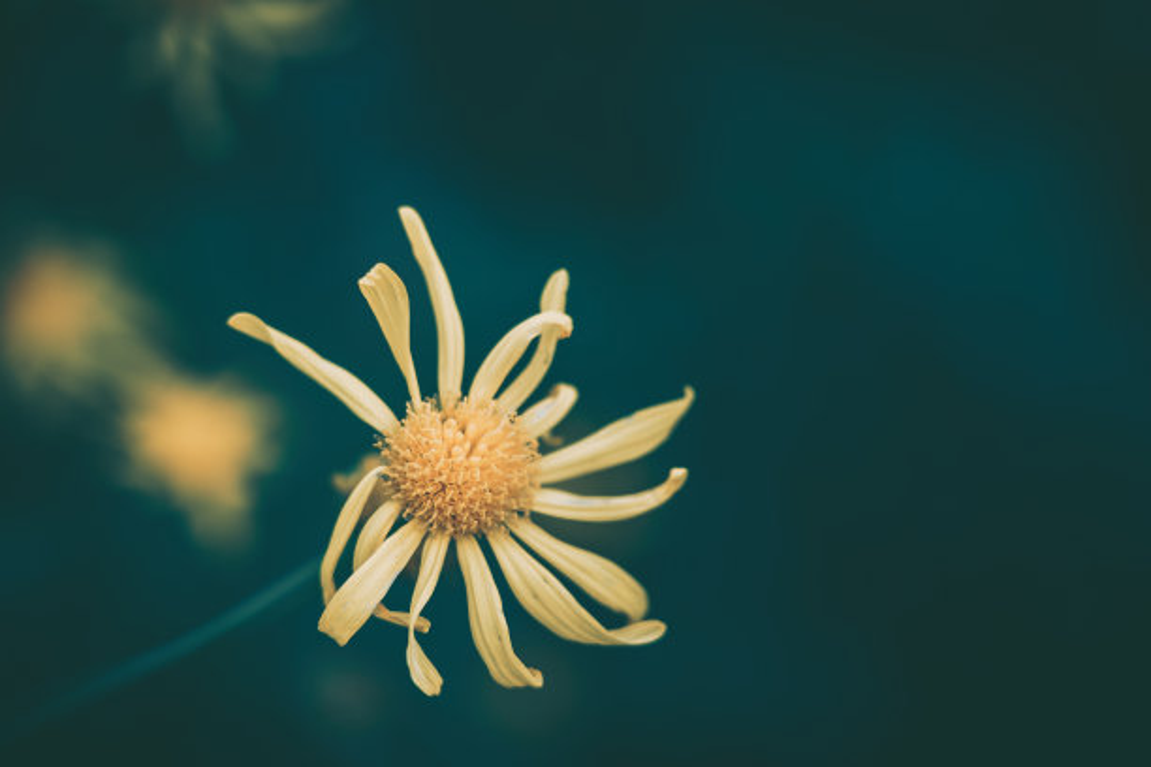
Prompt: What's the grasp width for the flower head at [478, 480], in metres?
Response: Roughly 0.035 m.

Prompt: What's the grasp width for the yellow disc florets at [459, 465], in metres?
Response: Roughly 0.012 m.

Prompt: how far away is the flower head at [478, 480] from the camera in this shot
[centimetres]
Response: About 8.4 cm from the camera.

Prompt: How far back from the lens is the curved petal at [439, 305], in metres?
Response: That's 0.086 m.

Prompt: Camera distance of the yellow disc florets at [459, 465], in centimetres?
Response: The yellow disc florets at [459, 465] sits about 8.3 cm away.

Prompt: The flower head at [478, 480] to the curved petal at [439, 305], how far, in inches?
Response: Around 0.6 in, point to point.

